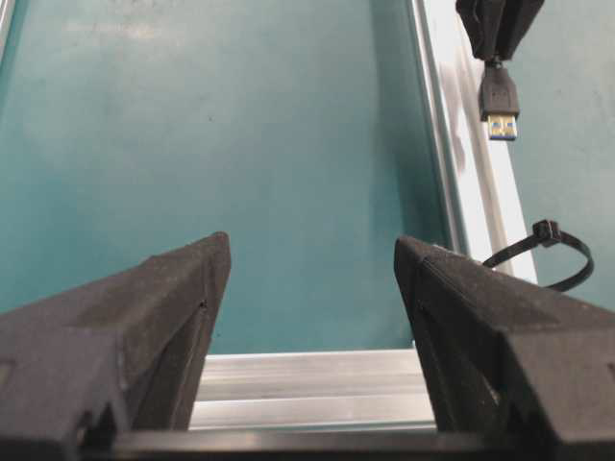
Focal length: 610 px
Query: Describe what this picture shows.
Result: Two dark gripper fingers reach over a teal surface bordered by silver metal rails, with a black cable and a dark connector near the right side.
Query: the depth at the surface at (x=509, y=232)? Answer in a sentence.
Result: The depth is 11.3 inches.
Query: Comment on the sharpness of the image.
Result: The image is somewhat soft, and the gripper fingers in the foreground look blurry.
Query: Estimate the camera's range to the surface at (x=310, y=325). Tell me briefly.
Result: Around 11.4 inches.
Query: The surface at (x=71, y=124) vs the plug at (x=500, y=101): is the first one nearer the camera? True or false?
Result: false
Query: What depth does the camera see the surface at (x=202, y=67) at? Tell me briefly.
Result: Roughly 14.0 inches from the viewpoint.
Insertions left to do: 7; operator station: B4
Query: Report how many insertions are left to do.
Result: 7 insertions
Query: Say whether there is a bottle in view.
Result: No, there isn't.
